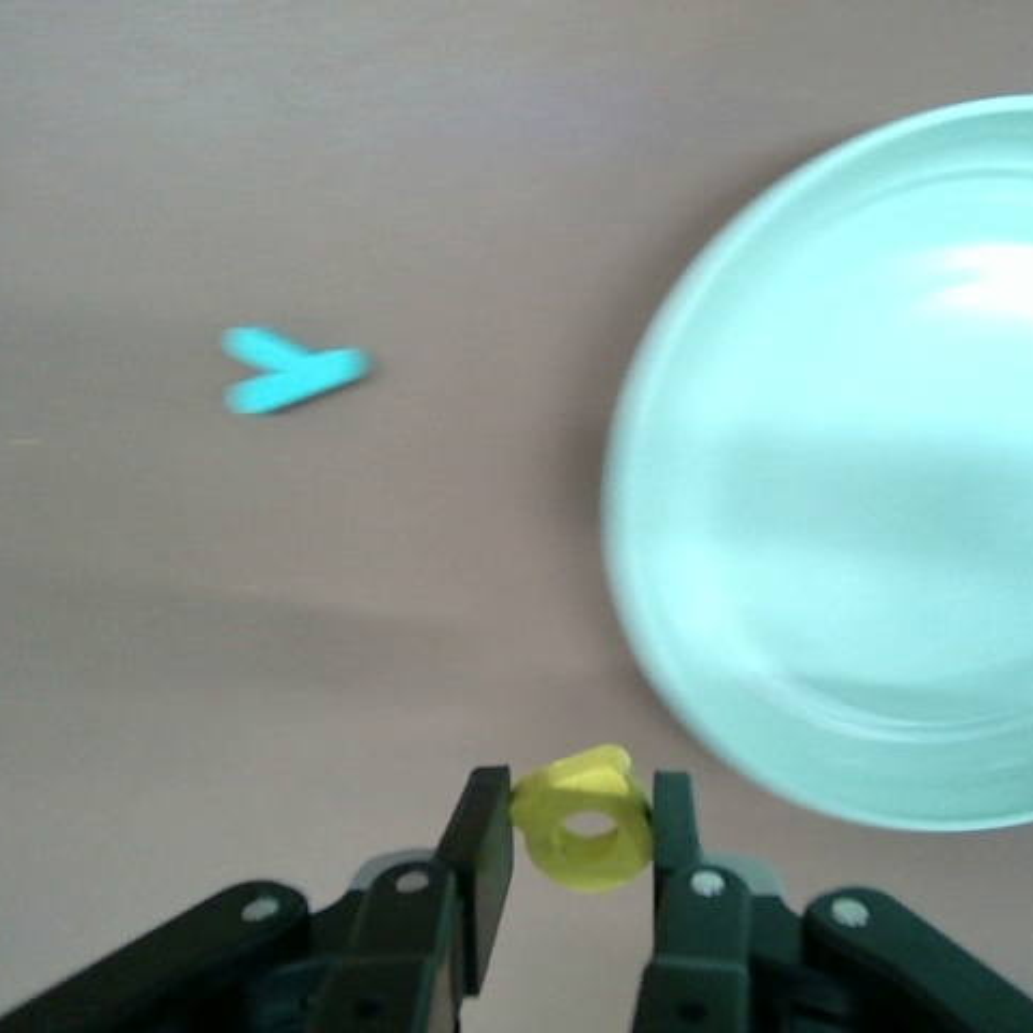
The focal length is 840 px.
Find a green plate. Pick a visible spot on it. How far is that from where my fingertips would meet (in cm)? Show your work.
Where the fingertips would meet: at (585, 823), depth ~ 16.4 cm
Green plate: at (967, 457), depth ~ 23.5 cm
Ahead = object depth - fingertip depth = 23.5 - 16.4 = 7.1 cm
Right of the fingertips ~ 10.3 cm
Down from the fingertips ~ -7.7 cm
Distance = sqrt(ahead**2 + right**2 + down**2) = sqrt(7.1**2 + 10.3**2 + (-7.7)**2) = 14.7 cm
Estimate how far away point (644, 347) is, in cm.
23.0
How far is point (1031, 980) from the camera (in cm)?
29.3
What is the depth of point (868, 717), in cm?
25.7
